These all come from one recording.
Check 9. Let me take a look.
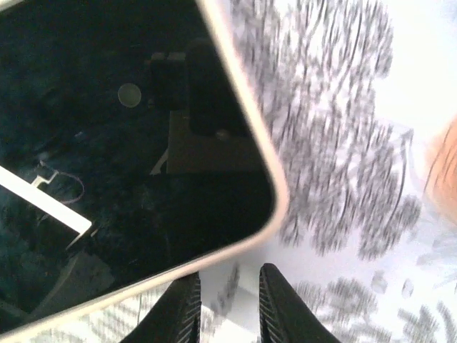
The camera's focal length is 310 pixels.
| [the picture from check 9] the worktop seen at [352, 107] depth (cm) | 8 |
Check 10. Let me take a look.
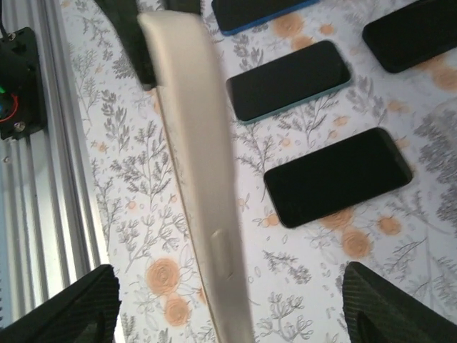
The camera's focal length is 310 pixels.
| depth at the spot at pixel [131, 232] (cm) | 37 |
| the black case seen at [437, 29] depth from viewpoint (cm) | 37 |
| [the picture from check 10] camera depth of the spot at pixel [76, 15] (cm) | 51 |
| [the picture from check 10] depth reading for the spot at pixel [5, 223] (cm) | 40 |
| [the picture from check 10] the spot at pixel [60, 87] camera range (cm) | 46 |
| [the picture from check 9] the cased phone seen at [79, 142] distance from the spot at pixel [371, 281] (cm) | 10 |
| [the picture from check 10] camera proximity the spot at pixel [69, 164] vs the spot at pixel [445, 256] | spot at pixel [445, 256] |
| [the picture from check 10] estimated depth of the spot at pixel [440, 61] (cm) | 36 |
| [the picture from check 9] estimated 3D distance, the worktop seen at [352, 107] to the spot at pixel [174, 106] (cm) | 5 |
